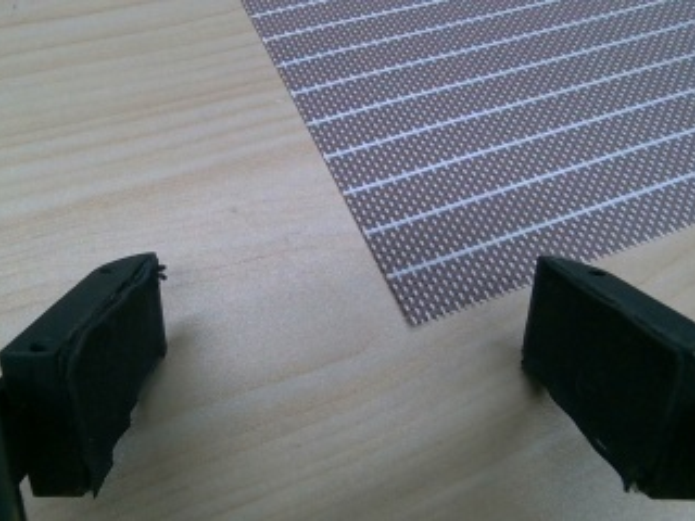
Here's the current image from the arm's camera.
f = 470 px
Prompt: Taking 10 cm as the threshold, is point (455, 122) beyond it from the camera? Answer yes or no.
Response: yes

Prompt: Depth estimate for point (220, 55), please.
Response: It's 14.4 cm away.

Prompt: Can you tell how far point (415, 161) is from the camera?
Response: 12.9 cm from the camera.

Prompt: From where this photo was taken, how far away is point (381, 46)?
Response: I'd say 15.1 cm.

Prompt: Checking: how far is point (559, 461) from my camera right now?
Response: 9.5 cm, roughly.

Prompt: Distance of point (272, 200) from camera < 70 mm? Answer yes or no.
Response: no

